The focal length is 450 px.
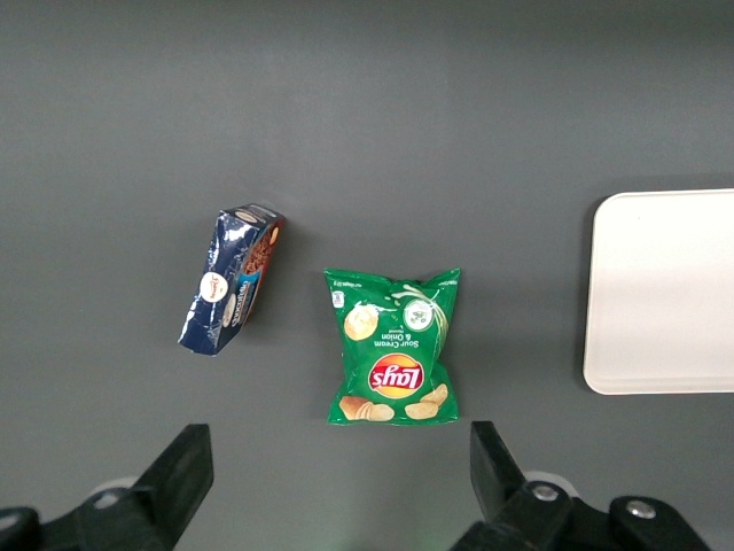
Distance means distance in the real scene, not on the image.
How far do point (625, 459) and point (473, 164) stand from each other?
45.7 cm

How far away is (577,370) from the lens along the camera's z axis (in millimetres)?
583

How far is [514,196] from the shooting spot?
0.534 meters

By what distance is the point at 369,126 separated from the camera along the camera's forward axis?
0.519 m

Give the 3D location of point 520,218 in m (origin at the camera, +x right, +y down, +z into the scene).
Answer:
(0.182, -0.076, 0.539)

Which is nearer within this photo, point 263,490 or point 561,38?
point 561,38

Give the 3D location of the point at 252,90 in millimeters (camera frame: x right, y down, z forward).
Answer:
(-135, -221, 511)

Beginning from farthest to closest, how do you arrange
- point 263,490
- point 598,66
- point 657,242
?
point 263,490
point 657,242
point 598,66

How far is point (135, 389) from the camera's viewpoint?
1.939 feet

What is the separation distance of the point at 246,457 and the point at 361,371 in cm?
23.1

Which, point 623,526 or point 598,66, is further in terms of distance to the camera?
point 598,66

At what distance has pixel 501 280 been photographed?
55.7 cm

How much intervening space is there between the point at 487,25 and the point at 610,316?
0.379 metres

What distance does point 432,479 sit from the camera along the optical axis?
62.2cm

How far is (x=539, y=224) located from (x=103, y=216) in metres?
0.532

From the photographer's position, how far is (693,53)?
500 millimetres

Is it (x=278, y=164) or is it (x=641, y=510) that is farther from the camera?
(x=278, y=164)

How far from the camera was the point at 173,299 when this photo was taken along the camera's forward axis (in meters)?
0.563

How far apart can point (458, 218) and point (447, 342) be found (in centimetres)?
16.1

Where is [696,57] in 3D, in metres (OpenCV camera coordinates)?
(0.369, -0.252, 0.501)

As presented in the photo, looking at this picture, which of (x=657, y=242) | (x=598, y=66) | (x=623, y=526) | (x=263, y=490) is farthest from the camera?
(x=263, y=490)

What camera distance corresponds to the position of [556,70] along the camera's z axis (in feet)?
1.651

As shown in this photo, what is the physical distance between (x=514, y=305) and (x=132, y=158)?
1.638ft
